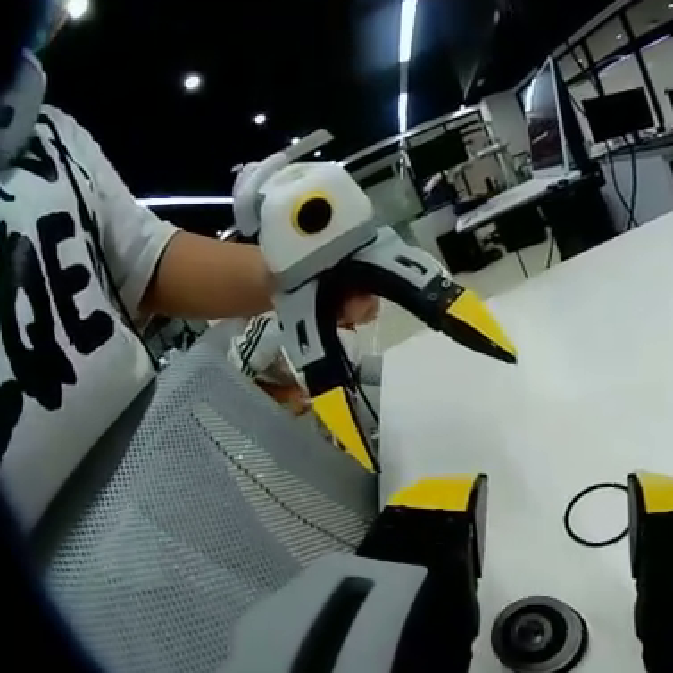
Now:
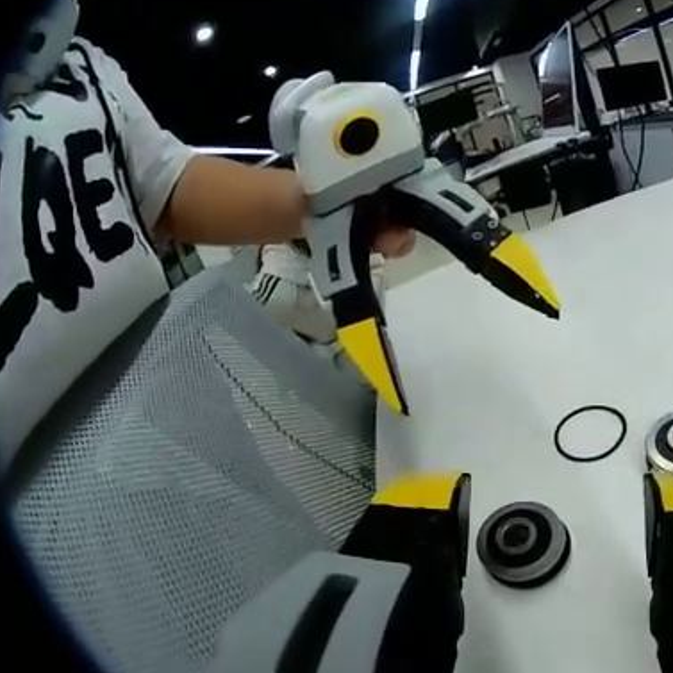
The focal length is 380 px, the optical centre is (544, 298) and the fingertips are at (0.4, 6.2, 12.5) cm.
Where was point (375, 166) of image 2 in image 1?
[332, 242]
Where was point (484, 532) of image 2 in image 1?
[498, 627]
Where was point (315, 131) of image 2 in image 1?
[273, 213]
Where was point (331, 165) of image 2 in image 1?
[291, 244]
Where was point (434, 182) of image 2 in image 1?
[388, 250]
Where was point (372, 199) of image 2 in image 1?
[333, 272]
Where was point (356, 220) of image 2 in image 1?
[320, 293]
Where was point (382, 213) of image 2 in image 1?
[345, 283]
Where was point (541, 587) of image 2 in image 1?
out of view
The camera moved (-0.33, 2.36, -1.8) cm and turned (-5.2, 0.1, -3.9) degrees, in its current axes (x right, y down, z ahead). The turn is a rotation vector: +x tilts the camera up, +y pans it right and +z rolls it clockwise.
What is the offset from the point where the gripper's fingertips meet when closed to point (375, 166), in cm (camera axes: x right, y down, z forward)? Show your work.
In image 1: (332, 242)
Lens distortion: too large to triangulate
Depth ≈ 18.9 cm
Right of the camera ≈ -9.5 cm
Down from the camera ≈ -7.4 cm
From the fingertips = (right, down, depth) - fingertips = (-9.5, -7.4, 18.9) - (0.4, 6.2, 12.5) = (-9.9, -13.6, 6.4) cm
Would closing now pinch that exact spot? no
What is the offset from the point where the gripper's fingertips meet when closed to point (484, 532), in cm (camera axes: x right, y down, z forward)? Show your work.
In image 1: (498, 627)
Lens distortion: too large to triangulate
Depth ≈ 15.1 cm
Right of the camera ≈ -2.8 cm
Down from the camera ≈ 10.9 cm
From the fingertips = (right, down, depth) - fingertips = (-2.8, 10.9, 15.1) - (0.4, 6.2, 12.5) = (-3.2, 4.7, 2.6) cm
Would closing now pinch that exact spot? no
